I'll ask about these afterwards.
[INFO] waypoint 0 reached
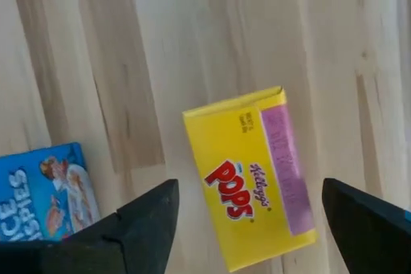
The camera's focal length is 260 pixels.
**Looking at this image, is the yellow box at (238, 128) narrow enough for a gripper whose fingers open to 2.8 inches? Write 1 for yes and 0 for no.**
1

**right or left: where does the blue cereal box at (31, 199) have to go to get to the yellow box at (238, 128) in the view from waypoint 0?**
right

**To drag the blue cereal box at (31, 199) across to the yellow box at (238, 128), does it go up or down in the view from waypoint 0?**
up

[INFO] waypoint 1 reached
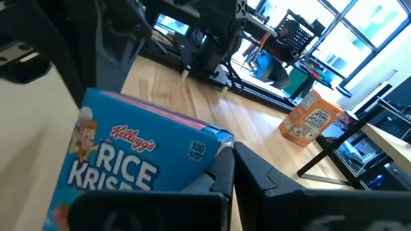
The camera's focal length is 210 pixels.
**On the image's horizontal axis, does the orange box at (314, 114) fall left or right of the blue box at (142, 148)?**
right

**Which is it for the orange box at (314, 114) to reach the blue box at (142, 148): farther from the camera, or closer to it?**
closer

